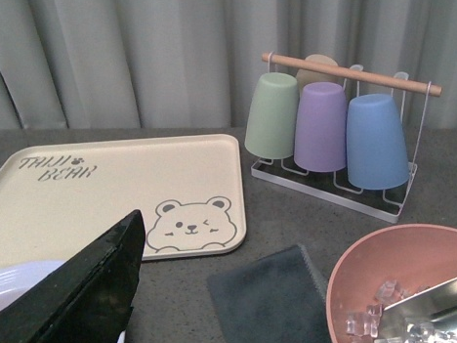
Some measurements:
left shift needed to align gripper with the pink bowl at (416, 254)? No.
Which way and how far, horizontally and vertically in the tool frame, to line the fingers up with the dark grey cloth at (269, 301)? Left 0.6 centimeters and down 29.2 centimeters.
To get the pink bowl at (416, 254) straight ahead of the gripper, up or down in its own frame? Down.
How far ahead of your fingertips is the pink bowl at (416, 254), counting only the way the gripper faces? About 19.9 centimeters.
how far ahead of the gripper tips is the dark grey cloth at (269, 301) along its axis About 19.1 centimeters.
